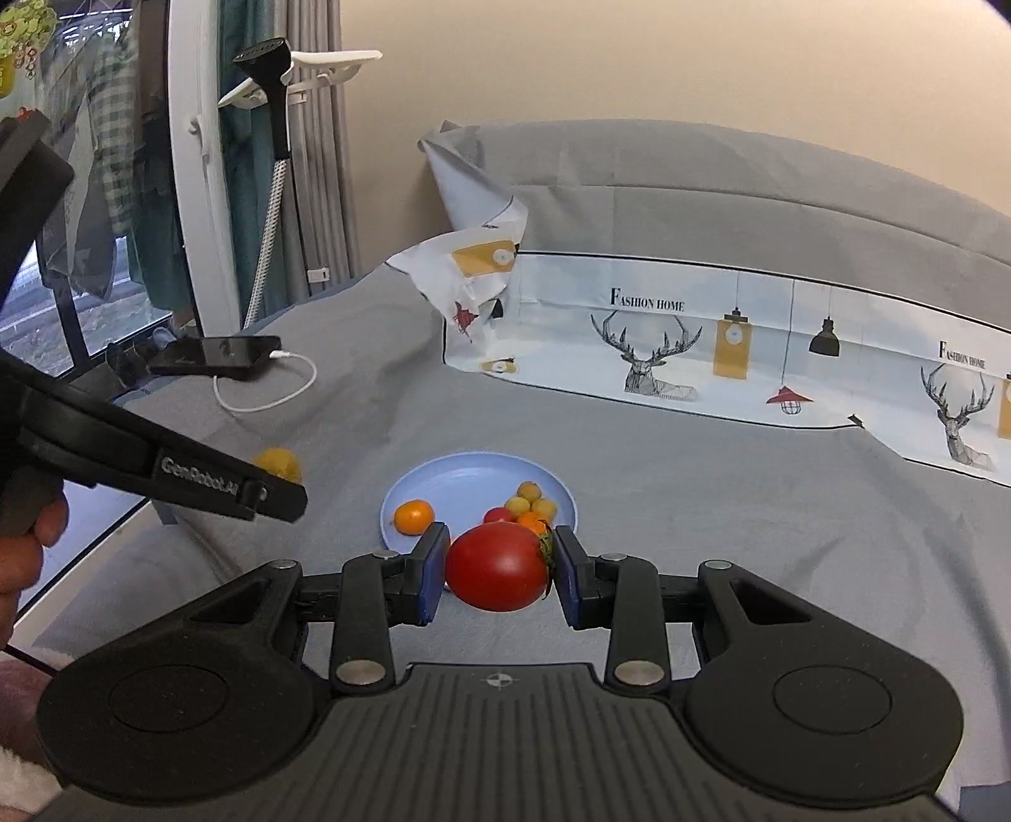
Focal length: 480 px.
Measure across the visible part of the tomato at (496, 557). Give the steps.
Physical span ≈ 2.5 cm
Edges: (496, 521), (496, 612)
Span in the image = 612 - 521 = 91 px
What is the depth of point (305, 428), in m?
0.471
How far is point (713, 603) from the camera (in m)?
0.076
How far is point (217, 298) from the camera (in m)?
1.042
